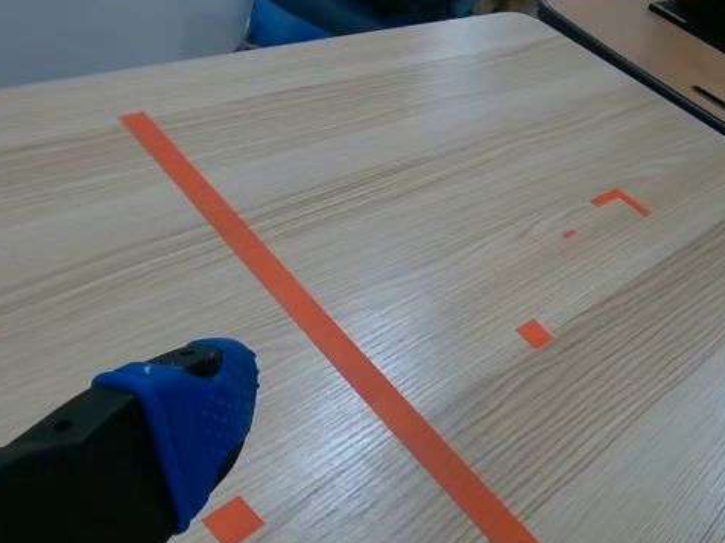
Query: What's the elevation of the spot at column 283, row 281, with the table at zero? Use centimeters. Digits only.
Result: 0.0
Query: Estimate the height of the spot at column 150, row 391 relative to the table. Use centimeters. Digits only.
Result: 19.8
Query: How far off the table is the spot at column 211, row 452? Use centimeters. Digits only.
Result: 18.0
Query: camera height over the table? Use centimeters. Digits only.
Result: 27.7
